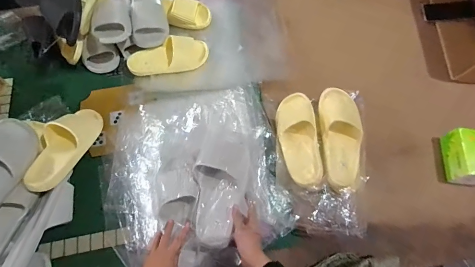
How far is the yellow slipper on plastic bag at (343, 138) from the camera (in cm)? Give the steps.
Opposite edges: (336, 87), (348, 187)
True size across the line of sight ≈ 25.6 cm
Size in the image = √((348 - 336)² + (187 - 87)²) = 101 px
Focal length ≈ 280 px
Depth = focal length · true size / size in the image = 280 · 25.6 / 101 = 71.0 cm
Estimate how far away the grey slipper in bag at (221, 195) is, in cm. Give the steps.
Opposite edges: (221, 130), (221, 246)
True size across the line of sight ≈ 26.3 cm
Size in the image = 246 - 130 = 116 px
Depth = focal length · true size / size in the image = 280 · 26.3 / 116 = 63.5 cm
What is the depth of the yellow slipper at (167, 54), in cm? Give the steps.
Opposite edges: (126, 59), (208, 52)
True size across the line of sight ≈ 25.2 cm
Size in the image = √((208 - 126)² + (59 - 52)²) = 82 px
Depth = focal length · true size / size in the image = 280 · 25.2 / 82 = 86.0 cm
